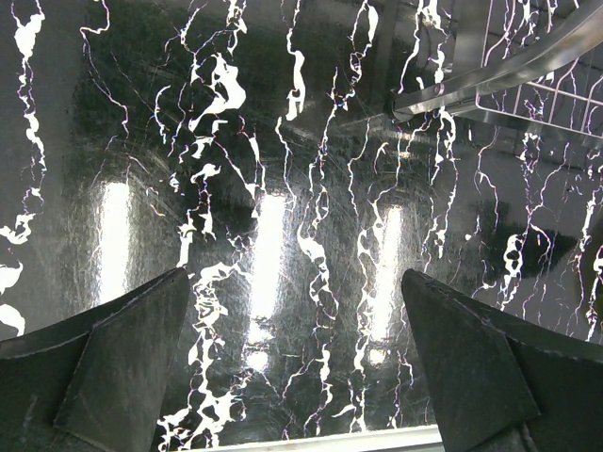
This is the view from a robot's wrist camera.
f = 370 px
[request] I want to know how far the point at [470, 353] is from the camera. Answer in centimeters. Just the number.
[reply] 9.1
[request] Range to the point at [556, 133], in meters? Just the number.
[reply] 0.355
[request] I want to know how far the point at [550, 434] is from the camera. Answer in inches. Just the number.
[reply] 2.6
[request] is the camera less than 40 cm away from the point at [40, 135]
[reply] yes
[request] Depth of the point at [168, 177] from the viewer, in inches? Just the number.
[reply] 10.4
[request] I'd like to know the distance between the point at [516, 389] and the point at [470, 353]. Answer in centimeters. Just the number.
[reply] 1.9
